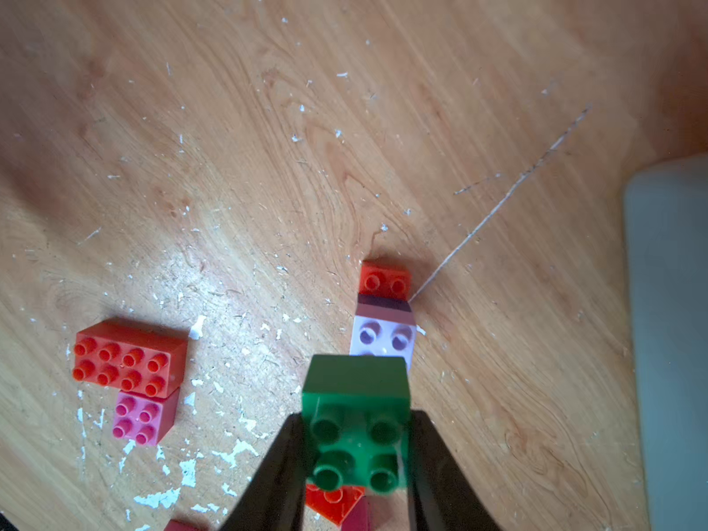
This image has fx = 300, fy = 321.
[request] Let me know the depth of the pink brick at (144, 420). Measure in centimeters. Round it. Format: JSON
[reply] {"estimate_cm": 20}
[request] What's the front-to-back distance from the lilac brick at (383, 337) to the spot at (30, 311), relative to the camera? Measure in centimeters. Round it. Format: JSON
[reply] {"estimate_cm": 7}
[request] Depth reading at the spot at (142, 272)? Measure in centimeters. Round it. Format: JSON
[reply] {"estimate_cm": 21}
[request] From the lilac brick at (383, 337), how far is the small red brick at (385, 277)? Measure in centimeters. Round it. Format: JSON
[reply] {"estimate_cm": 5}
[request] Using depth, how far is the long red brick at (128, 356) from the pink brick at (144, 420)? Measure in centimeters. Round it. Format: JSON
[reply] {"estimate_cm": 4}
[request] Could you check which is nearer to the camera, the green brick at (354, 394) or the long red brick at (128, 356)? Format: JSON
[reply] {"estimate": "green brick"}
